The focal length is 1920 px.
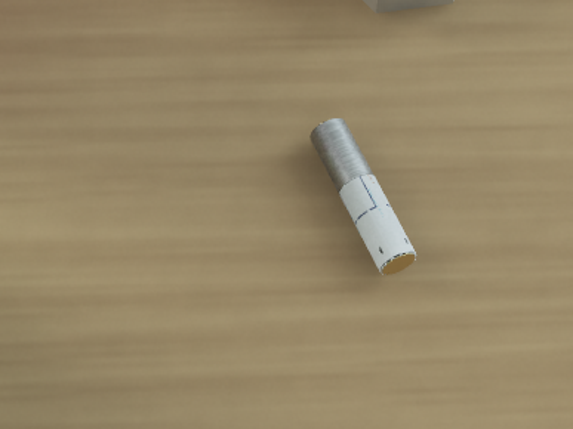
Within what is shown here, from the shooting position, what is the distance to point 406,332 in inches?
19.42

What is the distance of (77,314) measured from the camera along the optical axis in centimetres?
49.3

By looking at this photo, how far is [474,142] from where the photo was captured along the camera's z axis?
20.47 inches

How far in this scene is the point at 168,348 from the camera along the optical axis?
0.489 m

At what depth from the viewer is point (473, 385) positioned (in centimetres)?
48.7

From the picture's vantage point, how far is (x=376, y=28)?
1.757 feet

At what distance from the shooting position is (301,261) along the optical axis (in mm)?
502
